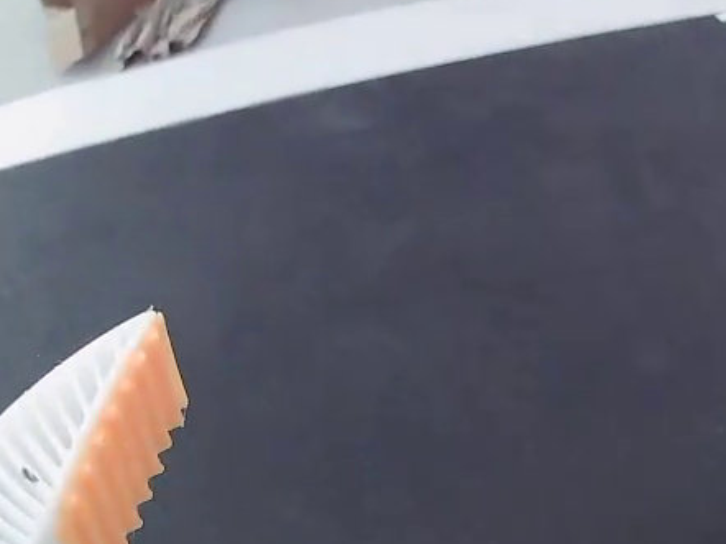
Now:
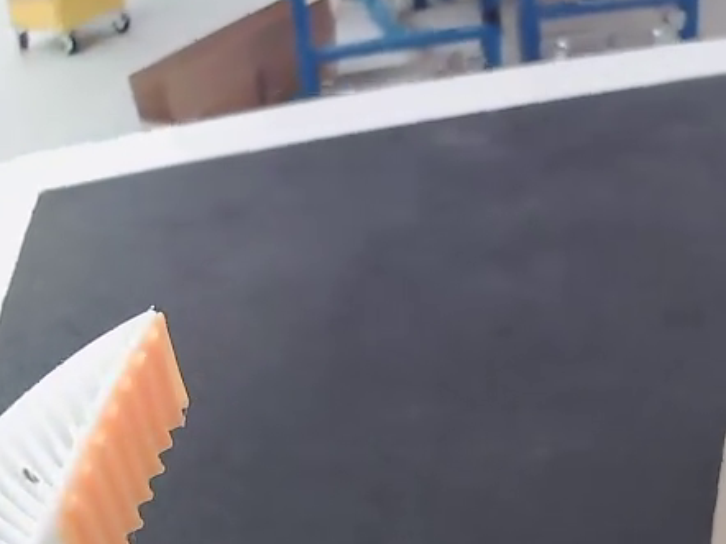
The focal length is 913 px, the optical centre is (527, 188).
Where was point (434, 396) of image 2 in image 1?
[305, 489]
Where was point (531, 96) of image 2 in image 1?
[415, 55]
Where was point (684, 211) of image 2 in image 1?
[570, 233]
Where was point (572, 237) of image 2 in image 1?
[448, 269]
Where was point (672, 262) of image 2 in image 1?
[553, 307]
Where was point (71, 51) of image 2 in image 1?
out of view
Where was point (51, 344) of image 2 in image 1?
out of view
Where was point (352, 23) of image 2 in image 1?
out of view
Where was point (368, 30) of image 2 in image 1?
out of view
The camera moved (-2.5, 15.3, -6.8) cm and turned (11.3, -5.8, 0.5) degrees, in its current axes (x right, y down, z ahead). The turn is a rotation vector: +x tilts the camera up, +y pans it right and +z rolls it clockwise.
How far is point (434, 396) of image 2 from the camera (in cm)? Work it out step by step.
Same point in image 1: (305, 489)
Lens distortion: too large to triangulate
Depth ≈ 54.3 cm
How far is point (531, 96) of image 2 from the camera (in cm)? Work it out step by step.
Same point in image 1: (415, 55)
Lens distortion: small
Corrected for the turn = (415, 55) rotated by (-11.3, 5.8, -0.5) degrees = (508, 237)
Disparity in y = 237 - 96 = 141 px
Pixels from centre = 237 - 188 = 49 px
Depth = (focal length * move down - pixels from centre * move ahead) / disparity = (913 * 15.3 - 49 * (-6.8)) / 141 = (13968.9 - (-333.2)) / 141 = 14302.1 / 141 = 101.4 cm
